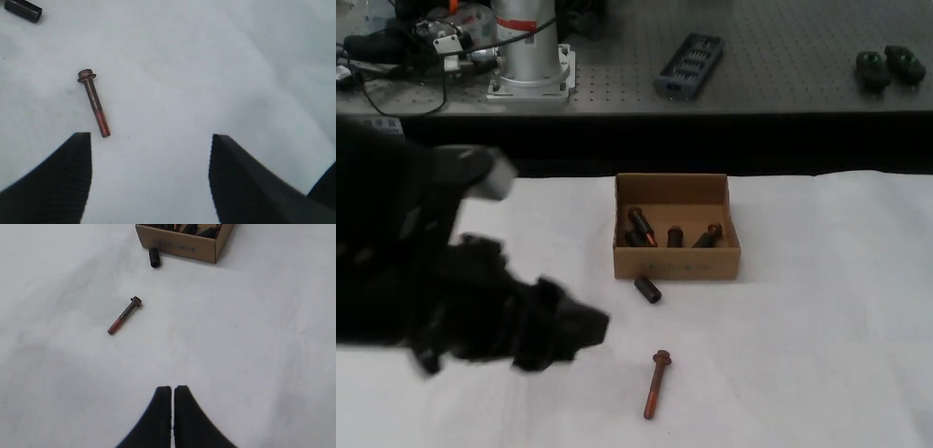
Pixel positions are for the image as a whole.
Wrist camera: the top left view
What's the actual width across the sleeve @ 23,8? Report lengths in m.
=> 0.017 meters
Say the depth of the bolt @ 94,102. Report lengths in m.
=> 0.311 meters
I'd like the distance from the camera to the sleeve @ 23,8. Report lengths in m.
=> 0.315 meters
